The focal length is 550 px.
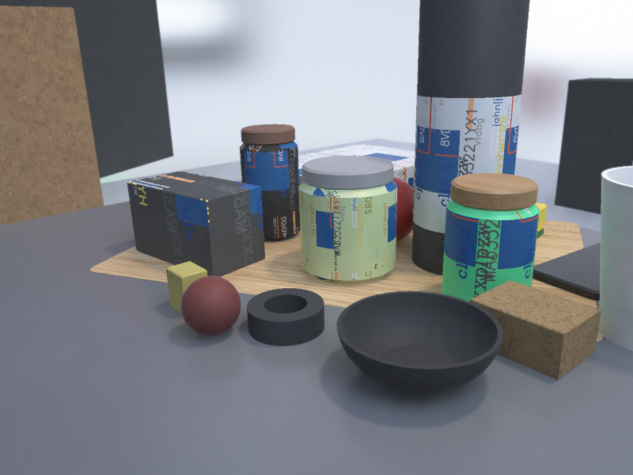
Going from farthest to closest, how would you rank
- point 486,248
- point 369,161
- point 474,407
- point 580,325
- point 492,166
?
point 369,161, point 492,166, point 486,248, point 580,325, point 474,407

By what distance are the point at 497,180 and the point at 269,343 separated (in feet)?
0.680

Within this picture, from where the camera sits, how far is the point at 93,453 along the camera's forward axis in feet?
0.940

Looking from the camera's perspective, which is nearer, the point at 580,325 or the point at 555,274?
the point at 580,325

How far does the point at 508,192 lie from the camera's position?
1.267ft

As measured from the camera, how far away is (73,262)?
0.554 meters

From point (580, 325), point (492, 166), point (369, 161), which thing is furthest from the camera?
point (369, 161)

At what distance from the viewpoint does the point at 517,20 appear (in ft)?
1.408

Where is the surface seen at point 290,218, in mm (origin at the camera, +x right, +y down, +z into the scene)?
(-27, -21, 590)

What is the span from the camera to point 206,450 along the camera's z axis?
287 mm

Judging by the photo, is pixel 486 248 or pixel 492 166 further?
pixel 492 166

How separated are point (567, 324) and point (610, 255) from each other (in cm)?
6.2

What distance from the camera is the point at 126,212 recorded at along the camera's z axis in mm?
724

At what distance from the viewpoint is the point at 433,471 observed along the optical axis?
0.268m

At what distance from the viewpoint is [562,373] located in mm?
338

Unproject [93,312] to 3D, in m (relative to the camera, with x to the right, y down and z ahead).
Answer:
(-0.179, 0.060, 0.444)

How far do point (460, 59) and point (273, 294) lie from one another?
0.235 meters

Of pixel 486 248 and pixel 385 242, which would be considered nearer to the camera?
pixel 486 248

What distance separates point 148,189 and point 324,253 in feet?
0.620

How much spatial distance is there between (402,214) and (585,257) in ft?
0.560

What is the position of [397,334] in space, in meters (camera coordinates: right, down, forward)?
(0.056, 0.066, 0.379)

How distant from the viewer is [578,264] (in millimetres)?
490

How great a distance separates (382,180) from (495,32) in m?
0.142
